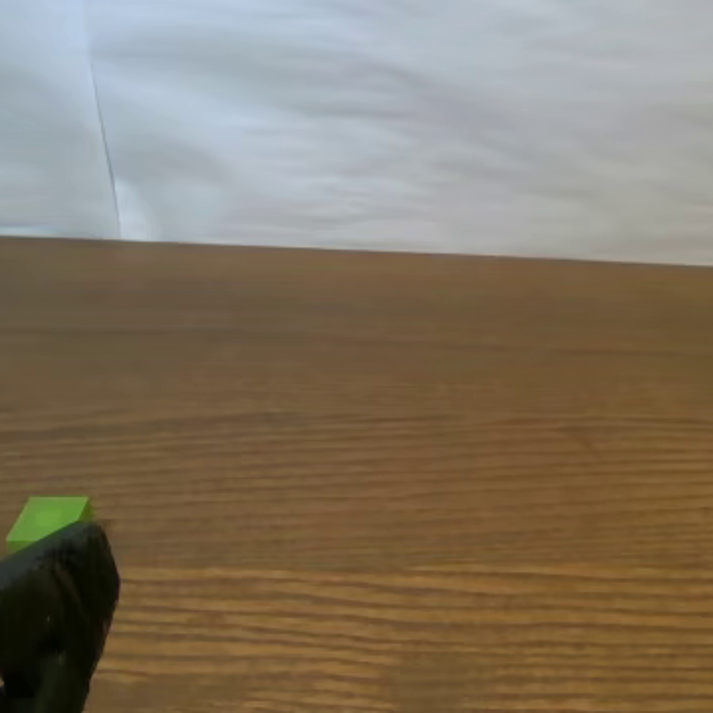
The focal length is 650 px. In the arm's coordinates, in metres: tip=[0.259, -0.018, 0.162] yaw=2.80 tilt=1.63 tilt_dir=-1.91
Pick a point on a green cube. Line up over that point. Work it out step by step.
Green cube: pixel (50, 513)
Where the gripper would land: below the image
Gap right in the image ≈ -0.171 m
Gap up in the image ≈ 0.132 m
Image right, in the arm's axes = (cos(yaw), sin(yaw)) = (cos(2.80), sin(2.80)) = (-0.942, 0.335)
Image up, in the arm's axes = (-sin(yaw), cos(yaw)) = (-0.335, -0.942)
Move = gap right × image right + gap up × image up = -0.171 × (-0.942, 0.335) + 0.132 × (-0.335, -0.942) = (0.117, -0.182) m
Goal = tip + move = (0.259, -0.018) + (0.117, -0.182) = (0.376, -0.200) m
Length of the move = √(0.117² + (-0.182)²) = 0.216 m
Lined up already (within 0.02 m)? 0.216 ≥ 0.02, so no
